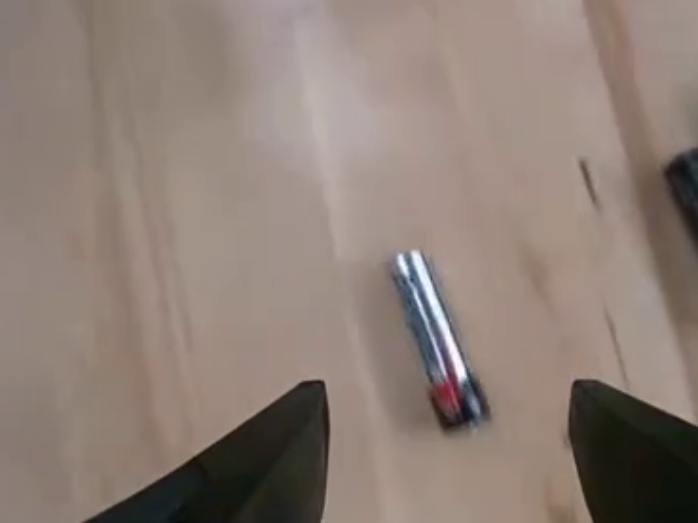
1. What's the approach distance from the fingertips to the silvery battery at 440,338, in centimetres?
5.4 cm
